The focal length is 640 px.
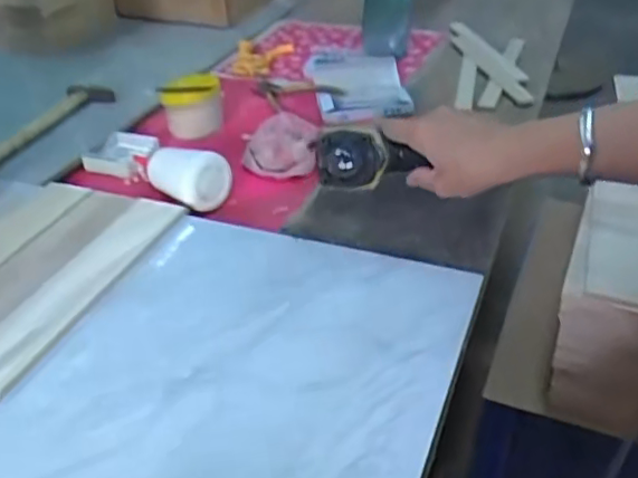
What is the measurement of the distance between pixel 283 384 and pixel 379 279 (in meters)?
0.149

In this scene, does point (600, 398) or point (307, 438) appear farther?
point (600, 398)

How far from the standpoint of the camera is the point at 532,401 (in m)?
0.800

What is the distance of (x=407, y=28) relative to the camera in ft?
3.818

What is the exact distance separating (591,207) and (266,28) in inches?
27.11

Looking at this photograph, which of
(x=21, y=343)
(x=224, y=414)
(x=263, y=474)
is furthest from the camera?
(x=21, y=343)

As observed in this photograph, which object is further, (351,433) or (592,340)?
(592,340)

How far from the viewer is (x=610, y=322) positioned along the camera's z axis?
0.696m

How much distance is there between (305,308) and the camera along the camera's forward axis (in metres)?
0.554

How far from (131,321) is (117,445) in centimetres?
12.4

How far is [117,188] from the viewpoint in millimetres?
819

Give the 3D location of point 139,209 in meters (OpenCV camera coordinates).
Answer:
(-0.188, -0.031, 0.669)

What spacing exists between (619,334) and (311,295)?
35.6cm

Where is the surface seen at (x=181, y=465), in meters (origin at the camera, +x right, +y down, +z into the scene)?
(-0.092, 0.151, 0.428)

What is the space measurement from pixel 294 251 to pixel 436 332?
0.518ft

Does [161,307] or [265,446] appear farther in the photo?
[161,307]

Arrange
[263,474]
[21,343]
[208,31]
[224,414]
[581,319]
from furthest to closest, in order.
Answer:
[208,31]
[581,319]
[21,343]
[224,414]
[263,474]

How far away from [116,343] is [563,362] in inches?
19.84

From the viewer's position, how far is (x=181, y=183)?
71.0 centimetres

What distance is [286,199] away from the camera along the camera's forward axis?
28.80 inches

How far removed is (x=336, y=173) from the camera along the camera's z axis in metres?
0.589

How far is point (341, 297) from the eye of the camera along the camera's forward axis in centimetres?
56.5

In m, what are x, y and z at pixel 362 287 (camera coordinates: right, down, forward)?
(0.039, 0.043, 0.576)
